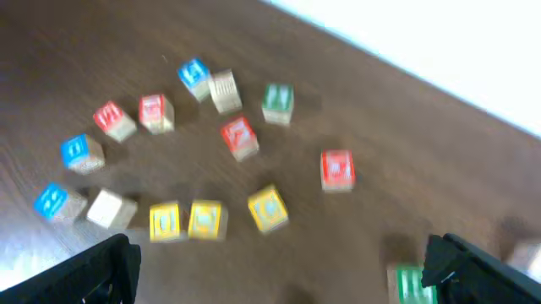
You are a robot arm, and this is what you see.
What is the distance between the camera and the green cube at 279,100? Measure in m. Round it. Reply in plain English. Depth: 0.31 metres.
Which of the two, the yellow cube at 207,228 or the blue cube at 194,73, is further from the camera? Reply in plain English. My answer is the blue cube.
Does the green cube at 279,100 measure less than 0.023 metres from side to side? No.
